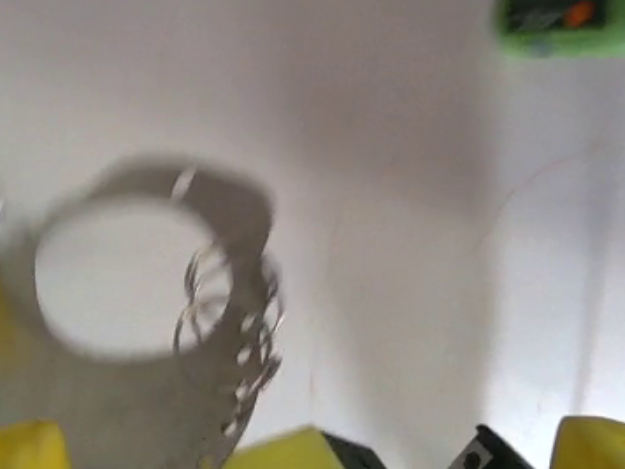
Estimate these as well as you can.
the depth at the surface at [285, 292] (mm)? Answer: Depth: 386 mm.
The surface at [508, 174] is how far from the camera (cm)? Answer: The surface at [508, 174] sits about 49.1 cm away.
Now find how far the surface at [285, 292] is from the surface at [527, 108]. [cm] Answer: Around 23.4 cm.
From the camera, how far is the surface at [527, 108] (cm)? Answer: 49.2 cm, roughly.
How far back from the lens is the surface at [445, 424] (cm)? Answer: That's 49.5 cm.
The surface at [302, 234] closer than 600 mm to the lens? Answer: Yes.
